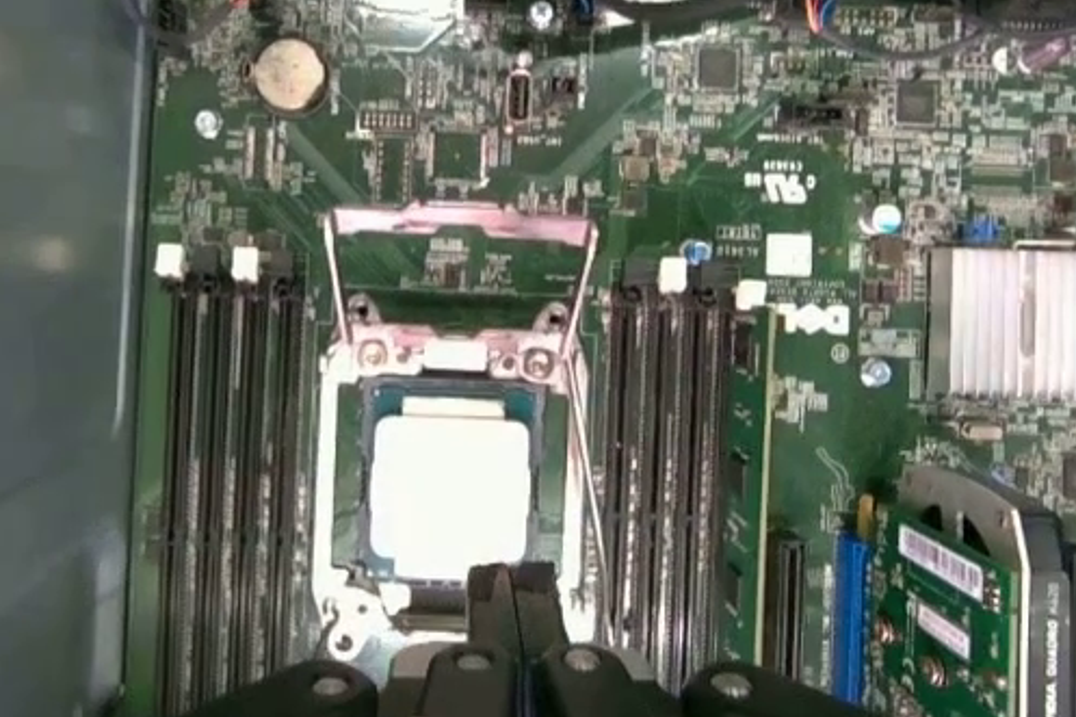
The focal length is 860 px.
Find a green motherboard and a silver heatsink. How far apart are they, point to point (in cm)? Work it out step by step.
Green motherboard: at (687, 232), depth ≈ 24.8 cm
Silver heatsink: at (1018, 319), depth ≈ 23.7 cm
Gap across the image ≈ 9.3 cm
Depth gap = 24.8 - 23.7 = 1.1 cm
Distance = √(gap across the image² + depth gap²) = √(9.3² + 1.1²) = 9.4 cm
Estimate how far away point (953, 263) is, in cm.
23.7
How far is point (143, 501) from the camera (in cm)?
24.4
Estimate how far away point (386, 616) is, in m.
0.24
